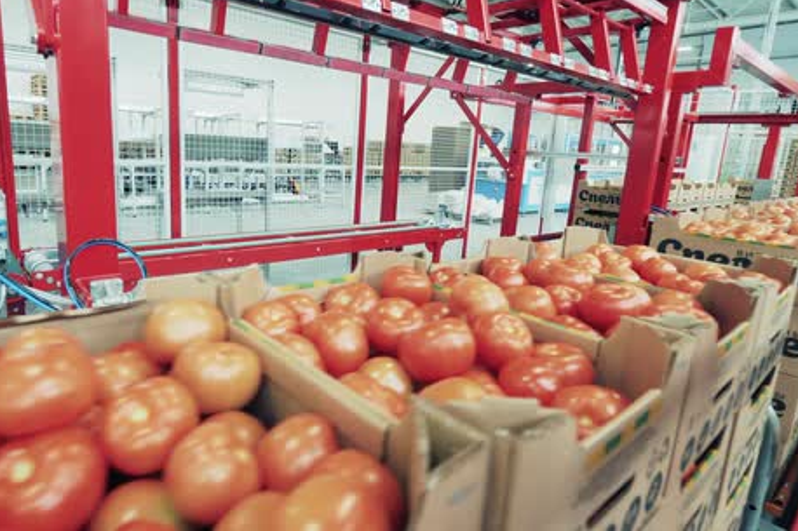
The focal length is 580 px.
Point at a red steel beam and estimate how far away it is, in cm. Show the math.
Pixel: (650, 127)
Edge pixels: (628, 242), (673, 0)
Span in pixels = √((673 - 628)² + (242 - 0)²) = 246 px
True span ≈ 93.2 cm
Distance = focal length · true span / span in pixels = 580 · 93.2 / 246 = 219.7 cm
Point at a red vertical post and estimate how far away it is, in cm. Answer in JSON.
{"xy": [175, 120], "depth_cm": 245.7}
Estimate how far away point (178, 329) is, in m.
0.70
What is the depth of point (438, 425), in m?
0.49
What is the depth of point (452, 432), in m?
0.48
